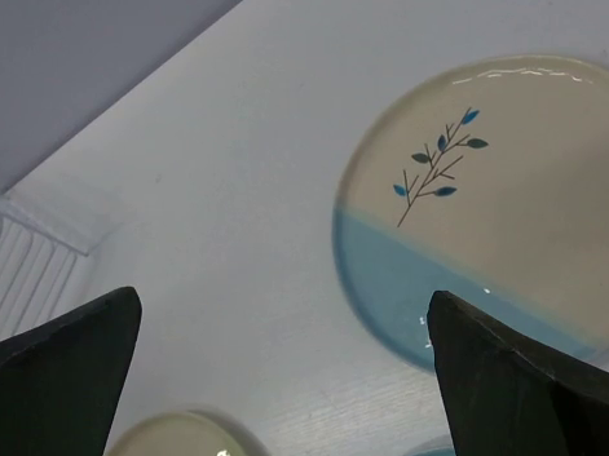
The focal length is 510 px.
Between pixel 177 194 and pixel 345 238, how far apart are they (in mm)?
201

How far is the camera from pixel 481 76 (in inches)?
13.47

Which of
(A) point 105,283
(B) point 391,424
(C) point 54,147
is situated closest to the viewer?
(B) point 391,424

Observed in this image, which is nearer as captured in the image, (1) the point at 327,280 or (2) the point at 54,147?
(1) the point at 327,280

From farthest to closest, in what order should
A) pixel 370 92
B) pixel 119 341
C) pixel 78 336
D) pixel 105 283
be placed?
pixel 105 283 → pixel 370 92 → pixel 119 341 → pixel 78 336

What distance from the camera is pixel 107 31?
0.524 m

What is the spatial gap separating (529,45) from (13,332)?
0.601 m

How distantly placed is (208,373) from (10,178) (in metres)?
0.467

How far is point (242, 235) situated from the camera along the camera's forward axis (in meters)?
0.426

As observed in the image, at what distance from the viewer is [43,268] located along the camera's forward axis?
1.929ft

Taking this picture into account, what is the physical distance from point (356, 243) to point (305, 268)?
47 millimetres

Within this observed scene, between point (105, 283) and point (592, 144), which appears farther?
point (105, 283)

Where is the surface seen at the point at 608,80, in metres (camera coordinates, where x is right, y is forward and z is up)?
(0.177, 0.297, 0.086)

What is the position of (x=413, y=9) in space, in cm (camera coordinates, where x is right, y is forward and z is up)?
(8.4, 39.5, 16.9)

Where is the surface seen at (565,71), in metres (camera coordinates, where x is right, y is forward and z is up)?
(0.160, 0.312, 0.096)

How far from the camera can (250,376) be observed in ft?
1.248

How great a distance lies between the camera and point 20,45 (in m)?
0.516

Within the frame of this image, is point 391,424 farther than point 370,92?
No

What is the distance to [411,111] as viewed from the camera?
0.364 meters

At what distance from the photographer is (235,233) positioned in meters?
0.431

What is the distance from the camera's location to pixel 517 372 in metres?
0.089

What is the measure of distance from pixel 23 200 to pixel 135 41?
27.6 cm

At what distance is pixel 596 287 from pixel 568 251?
24mm
